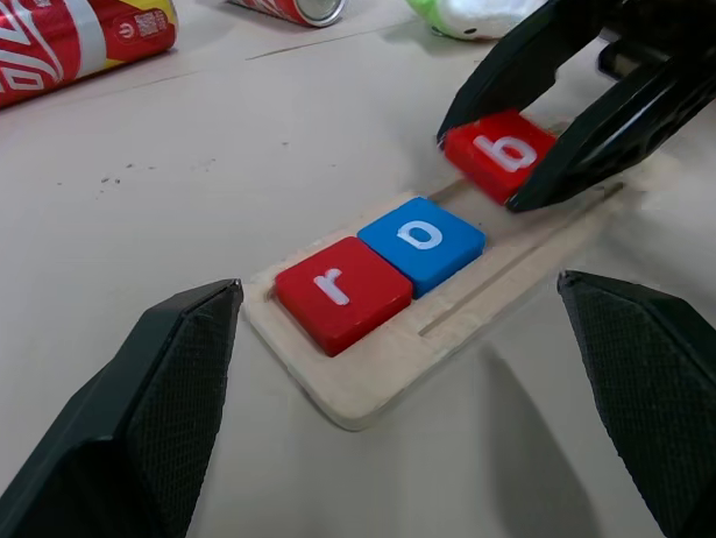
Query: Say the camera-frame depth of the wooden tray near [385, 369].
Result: Roughly 12.3 centimetres.
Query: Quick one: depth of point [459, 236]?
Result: It's 15.0 centimetres away.
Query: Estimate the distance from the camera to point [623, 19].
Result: I'd say 15.3 centimetres.
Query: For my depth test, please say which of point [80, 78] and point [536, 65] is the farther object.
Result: Probably point [80, 78].
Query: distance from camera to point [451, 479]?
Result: Close to 10.4 centimetres.
